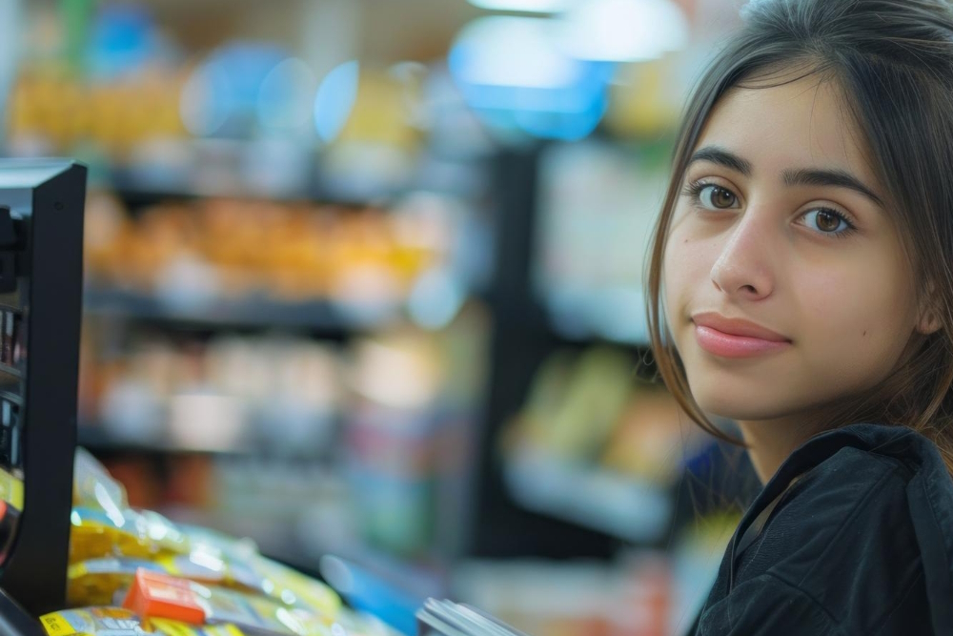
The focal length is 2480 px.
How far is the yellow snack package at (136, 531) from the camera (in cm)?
134.1
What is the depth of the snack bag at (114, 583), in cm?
129.5
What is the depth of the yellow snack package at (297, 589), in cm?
138.7
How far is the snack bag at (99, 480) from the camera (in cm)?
139.9
